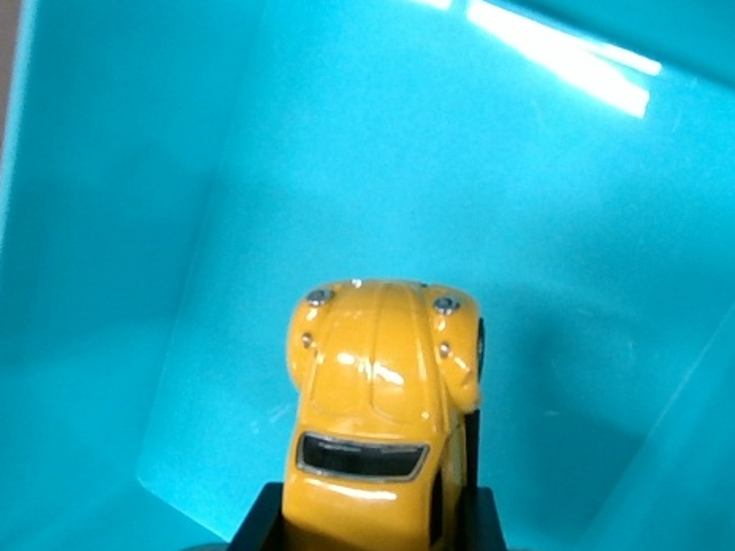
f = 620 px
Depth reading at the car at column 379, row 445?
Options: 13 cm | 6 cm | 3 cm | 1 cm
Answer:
13 cm
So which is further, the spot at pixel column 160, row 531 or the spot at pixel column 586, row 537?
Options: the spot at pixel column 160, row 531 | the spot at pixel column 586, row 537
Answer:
the spot at pixel column 160, row 531
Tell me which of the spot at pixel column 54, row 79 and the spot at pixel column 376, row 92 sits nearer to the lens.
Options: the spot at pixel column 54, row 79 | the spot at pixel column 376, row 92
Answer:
the spot at pixel column 54, row 79
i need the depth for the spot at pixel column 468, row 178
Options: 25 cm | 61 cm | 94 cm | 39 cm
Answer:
25 cm
